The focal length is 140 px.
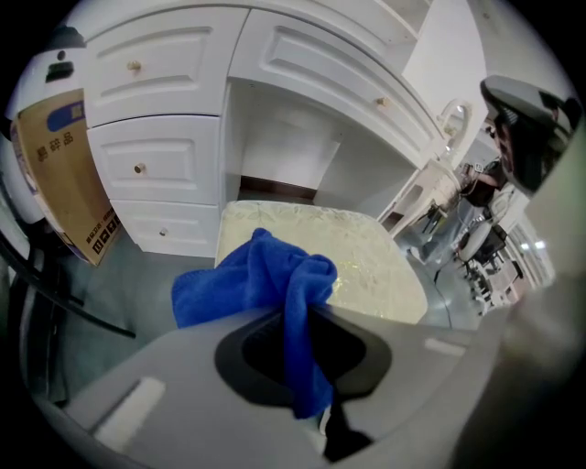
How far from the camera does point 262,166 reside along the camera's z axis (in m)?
0.862

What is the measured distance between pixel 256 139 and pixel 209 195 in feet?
2.026

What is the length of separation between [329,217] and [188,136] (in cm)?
32.8

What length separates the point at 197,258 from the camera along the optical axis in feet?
1.628

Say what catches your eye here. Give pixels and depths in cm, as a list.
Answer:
- seat (375, 261): 19.9 cm
- cloth (266, 279): 10.3 cm

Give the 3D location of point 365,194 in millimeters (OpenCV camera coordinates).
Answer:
(336, -186, 612)

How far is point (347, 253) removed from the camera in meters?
0.190

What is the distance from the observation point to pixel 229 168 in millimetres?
380

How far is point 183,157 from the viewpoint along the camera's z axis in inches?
9.05

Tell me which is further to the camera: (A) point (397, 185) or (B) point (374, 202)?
(B) point (374, 202)

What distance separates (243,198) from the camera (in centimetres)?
88.2

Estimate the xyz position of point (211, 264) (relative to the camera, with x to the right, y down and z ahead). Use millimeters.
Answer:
(-355, 130, 512)

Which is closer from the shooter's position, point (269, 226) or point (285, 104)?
point (269, 226)

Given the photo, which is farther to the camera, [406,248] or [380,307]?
[406,248]

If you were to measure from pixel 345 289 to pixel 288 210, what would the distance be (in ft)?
0.449

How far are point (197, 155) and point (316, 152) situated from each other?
787 mm

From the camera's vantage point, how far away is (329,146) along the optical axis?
31.92 inches

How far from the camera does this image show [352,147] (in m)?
0.698
